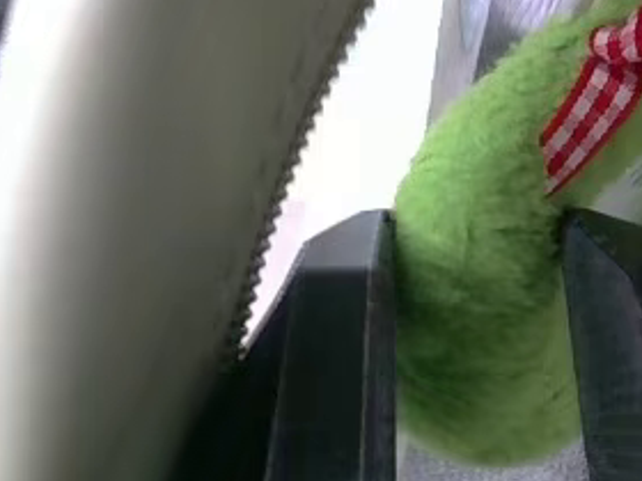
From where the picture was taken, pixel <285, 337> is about 7.1cm away.
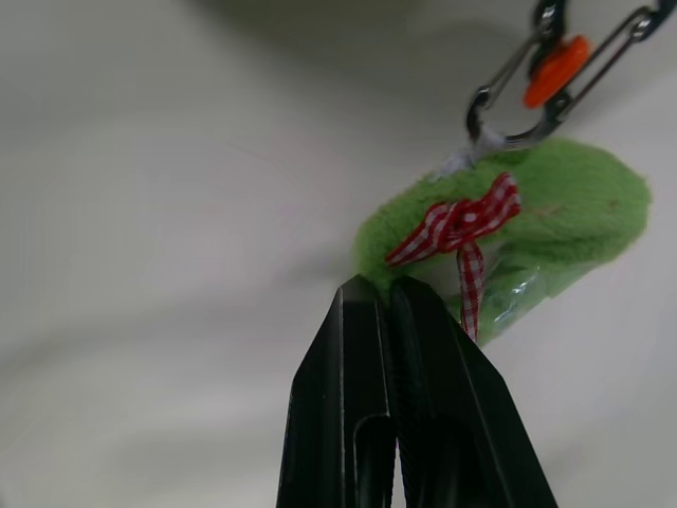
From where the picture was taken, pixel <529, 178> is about 9.1cm away.
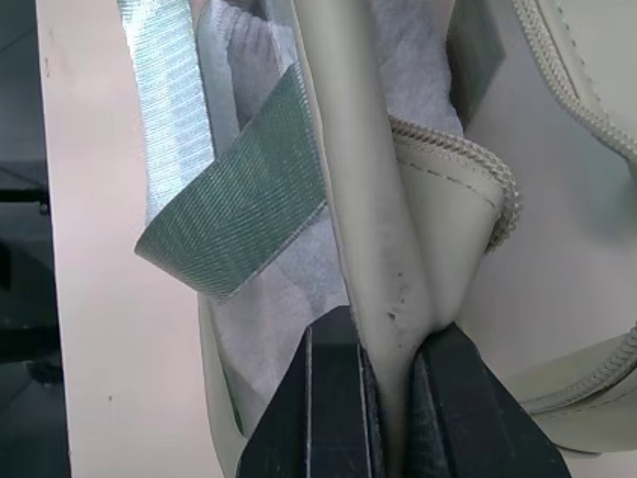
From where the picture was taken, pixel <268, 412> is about 6.7cm away.
